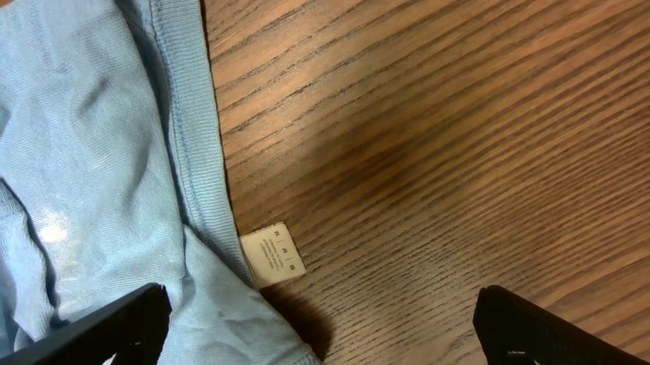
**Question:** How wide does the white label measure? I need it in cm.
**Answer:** 2.3 cm

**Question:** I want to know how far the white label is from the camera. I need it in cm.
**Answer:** 15.0 cm

